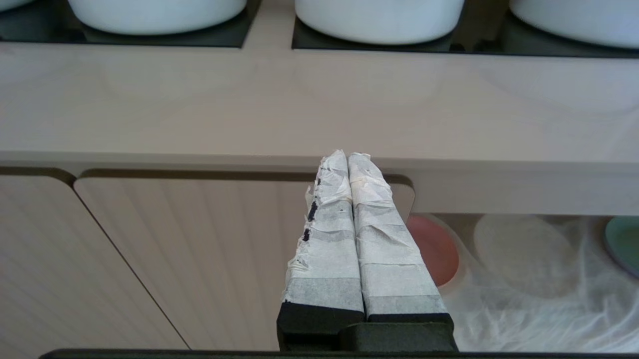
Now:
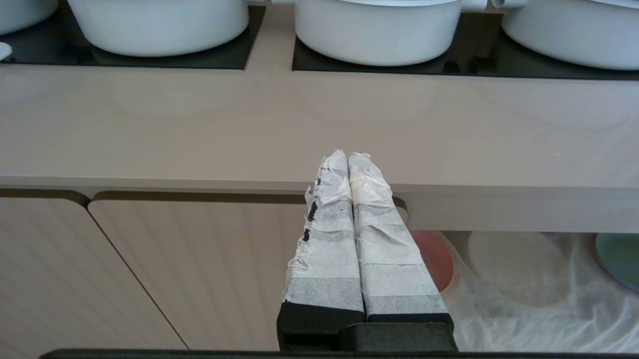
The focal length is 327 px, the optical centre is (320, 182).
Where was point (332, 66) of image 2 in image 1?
[334, 44]
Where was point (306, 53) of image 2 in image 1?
[307, 32]
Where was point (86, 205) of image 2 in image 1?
[71, 184]
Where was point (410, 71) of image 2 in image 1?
[415, 49]
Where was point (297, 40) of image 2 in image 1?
[297, 19]
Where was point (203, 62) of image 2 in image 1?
[199, 40]
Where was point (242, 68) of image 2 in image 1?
[240, 46]
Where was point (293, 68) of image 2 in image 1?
[293, 46]
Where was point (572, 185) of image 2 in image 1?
[591, 161]
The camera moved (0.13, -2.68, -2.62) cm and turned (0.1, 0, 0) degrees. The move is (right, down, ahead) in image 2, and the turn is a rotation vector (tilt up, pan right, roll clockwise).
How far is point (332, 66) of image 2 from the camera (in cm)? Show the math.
In image 1: (334, 44)
Lens distortion: small
Corrected for the turn = (334, 44) rotated by (-0.1, 0, 0) degrees = (334, 45)
Disparity in y = 45 - 66 = -21 px
Pixels from centre = 45 - 182 = -137 px
Depth = (focal length * move down - pixels from centre * move ahead) / disparity = (327 * (-2.68) - (-137) * (-2.62)) / (-21) = (-876.36 - 358.94) / (-21) = -1235.3 / (-21) = 58.8 cm
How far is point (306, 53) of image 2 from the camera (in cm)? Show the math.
In image 1: (307, 32)
Lens distortion: small
Corrected for the turn = (307, 32) rotated by (-0.1, 0, 0) degrees = (307, 33)
Disparity in y = 33 - 53 = -20 px
Pixels from centre = 33 - 182 = -149 px
Depth = (focal length * move down - pixels from centre * move ahead) / disparity = (327 * (-2.68) - (-149) * (-2.62)) / (-20) = (-876.36 - 390.38) / (-20) = -1266.74 / (-20) = 63.3 cm
